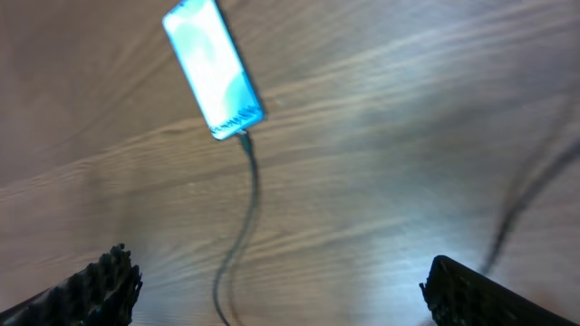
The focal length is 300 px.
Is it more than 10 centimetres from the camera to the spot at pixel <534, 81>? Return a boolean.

true

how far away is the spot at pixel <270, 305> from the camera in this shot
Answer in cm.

38.7 centimetres

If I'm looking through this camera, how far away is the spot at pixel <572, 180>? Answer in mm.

228 millimetres

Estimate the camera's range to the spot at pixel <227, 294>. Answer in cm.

41.5 centimetres

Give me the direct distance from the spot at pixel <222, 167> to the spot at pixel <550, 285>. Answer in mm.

342 millimetres

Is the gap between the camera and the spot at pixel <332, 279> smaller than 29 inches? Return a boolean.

true

